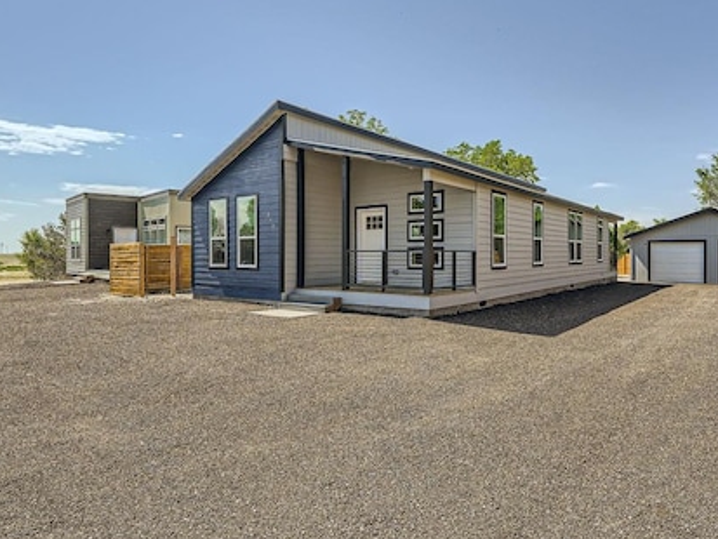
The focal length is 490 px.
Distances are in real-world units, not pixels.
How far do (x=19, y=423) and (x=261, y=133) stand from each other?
9.82 meters

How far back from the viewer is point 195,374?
6202 millimetres

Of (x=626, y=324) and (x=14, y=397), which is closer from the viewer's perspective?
(x=14, y=397)

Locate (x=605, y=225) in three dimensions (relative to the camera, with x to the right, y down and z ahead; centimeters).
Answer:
(1153, -208, 2179)

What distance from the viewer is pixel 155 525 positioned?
2825 millimetres

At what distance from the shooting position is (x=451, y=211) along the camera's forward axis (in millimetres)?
12579

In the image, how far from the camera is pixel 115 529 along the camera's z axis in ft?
9.26

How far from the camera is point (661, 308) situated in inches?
450

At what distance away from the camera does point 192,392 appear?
549 centimetres

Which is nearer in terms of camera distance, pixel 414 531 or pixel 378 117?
pixel 414 531

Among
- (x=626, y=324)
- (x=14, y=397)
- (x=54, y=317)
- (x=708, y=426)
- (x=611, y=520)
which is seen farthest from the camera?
(x=54, y=317)

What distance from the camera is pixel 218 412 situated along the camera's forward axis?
188 inches

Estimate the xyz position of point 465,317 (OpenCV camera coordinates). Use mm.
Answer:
(2319, 1019, 10460)

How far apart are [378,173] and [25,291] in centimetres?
1297

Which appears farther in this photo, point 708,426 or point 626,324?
point 626,324

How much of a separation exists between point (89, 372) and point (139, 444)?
2818mm

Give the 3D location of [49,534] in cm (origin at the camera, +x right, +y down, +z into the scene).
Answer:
(-160, 139, 282)

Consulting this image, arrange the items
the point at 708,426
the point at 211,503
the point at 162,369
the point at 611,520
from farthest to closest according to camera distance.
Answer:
1. the point at 162,369
2. the point at 708,426
3. the point at 211,503
4. the point at 611,520

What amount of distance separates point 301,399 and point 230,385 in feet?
3.41

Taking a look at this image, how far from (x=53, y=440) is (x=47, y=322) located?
720cm

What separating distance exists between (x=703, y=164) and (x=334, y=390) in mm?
54961

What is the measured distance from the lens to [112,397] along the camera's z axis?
5.41m

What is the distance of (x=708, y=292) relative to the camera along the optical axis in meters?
15.4
